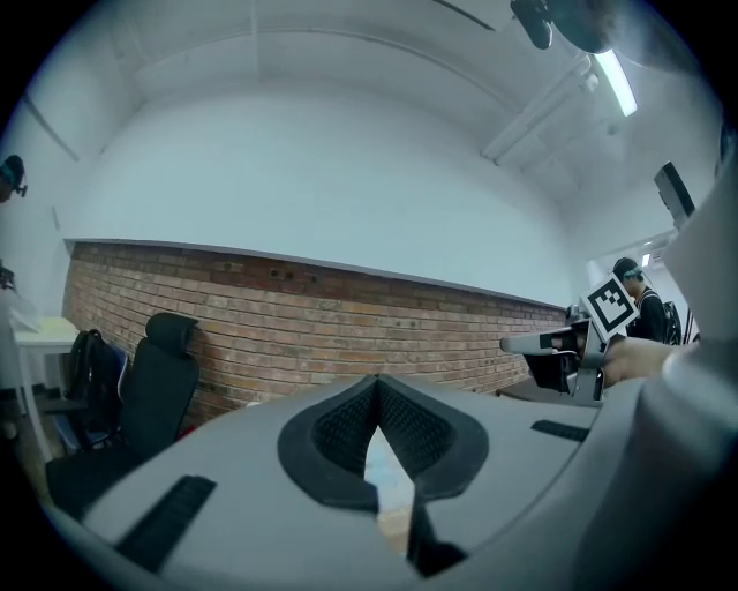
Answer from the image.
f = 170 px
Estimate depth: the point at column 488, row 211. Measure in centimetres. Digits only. 107
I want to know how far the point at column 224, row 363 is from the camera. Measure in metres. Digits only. 0.63
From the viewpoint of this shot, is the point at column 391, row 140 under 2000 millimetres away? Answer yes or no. Yes
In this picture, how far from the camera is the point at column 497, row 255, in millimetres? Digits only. 1016
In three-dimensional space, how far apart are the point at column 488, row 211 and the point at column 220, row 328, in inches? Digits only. 70
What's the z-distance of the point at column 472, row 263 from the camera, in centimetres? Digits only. 93
